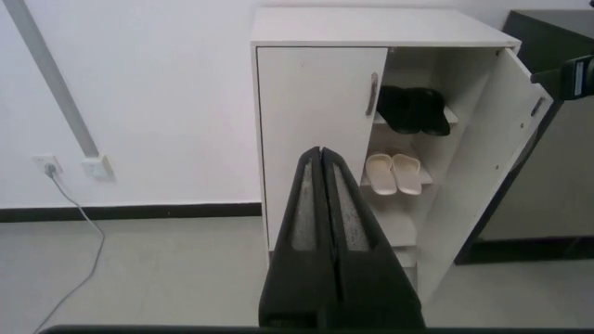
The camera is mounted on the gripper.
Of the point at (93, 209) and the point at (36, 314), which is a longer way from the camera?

the point at (93, 209)

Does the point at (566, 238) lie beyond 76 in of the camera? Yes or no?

no

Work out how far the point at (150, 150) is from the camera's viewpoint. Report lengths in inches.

around 35.3 in

